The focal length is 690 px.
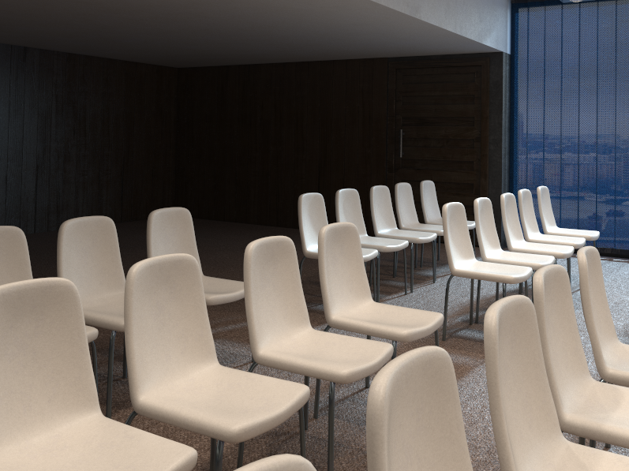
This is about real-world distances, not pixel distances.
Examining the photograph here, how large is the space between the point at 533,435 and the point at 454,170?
7107 mm

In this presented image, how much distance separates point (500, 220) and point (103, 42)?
5.38 m

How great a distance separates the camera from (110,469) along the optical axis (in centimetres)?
195

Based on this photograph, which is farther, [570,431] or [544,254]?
[544,254]

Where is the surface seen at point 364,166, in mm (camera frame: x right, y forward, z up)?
(689, 9562, 947)

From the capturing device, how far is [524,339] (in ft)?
6.79

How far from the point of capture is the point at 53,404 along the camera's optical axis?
2.16 meters

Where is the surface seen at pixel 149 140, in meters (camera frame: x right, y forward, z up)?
(-2.61, 10.86, 1.49)

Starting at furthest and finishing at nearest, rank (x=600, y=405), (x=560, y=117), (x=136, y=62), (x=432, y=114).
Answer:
1. (x=136, y=62)
2. (x=432, y=114)
3. (x=560, y=117)
4. (x=600, y=405)

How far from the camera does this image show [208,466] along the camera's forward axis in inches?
118

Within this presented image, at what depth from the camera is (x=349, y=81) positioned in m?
9.53

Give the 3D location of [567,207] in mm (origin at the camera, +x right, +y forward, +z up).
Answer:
(3060, 8424, 337)

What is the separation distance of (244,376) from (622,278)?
552cm

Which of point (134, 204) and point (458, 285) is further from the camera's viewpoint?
point (134, 204)

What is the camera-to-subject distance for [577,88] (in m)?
8.19

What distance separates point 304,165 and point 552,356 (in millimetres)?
7803

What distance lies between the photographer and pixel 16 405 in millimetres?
2074

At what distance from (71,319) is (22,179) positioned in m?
7.56

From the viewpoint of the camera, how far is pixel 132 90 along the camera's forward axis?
411 inches

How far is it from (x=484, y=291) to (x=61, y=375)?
4.73 m

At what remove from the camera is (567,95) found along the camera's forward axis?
8.24 m

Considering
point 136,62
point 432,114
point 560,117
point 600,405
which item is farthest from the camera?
point 136,62

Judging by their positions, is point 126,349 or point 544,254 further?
point 544,254
